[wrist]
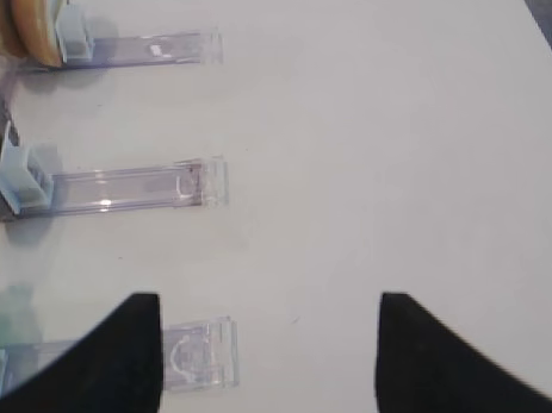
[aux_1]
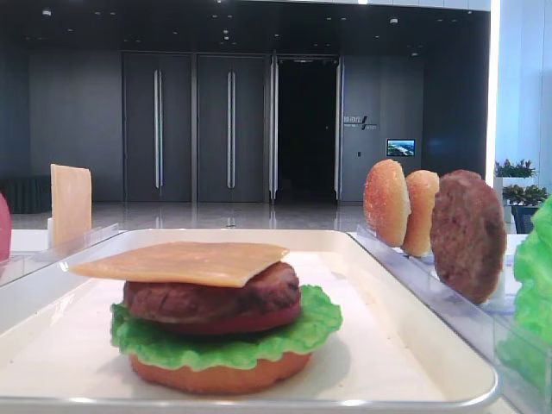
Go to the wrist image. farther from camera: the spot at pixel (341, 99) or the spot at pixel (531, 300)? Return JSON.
{"estimate": "spot at pixel (341, 99)"}
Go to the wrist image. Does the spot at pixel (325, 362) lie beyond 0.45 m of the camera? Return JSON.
{"estimate": false}
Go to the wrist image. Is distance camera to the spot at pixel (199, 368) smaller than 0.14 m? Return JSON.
{"estimate": false}
